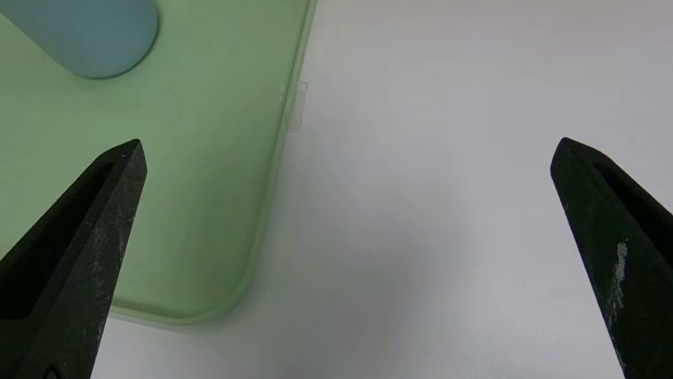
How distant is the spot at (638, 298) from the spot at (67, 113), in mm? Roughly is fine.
Approximately 303 mm.

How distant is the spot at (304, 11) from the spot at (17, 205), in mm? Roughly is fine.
Approximately 197 mm.

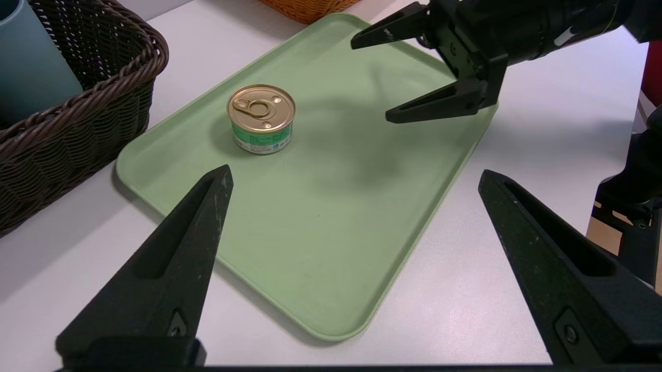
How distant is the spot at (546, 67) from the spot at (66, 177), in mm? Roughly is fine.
Approximately 616 mm.

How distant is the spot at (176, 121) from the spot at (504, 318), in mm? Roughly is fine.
Approximately 360 mm.

